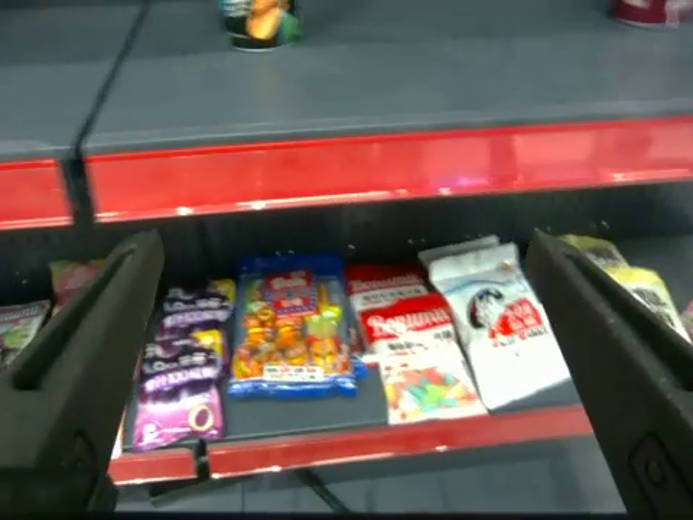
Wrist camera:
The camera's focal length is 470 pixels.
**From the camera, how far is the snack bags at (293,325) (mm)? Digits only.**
646

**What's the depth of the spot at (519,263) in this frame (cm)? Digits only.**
73.3

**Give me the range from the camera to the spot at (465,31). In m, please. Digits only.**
0.418

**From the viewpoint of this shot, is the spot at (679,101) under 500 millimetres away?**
Yes

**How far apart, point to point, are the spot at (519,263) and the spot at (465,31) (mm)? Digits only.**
407

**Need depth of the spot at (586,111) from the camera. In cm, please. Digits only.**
30.9

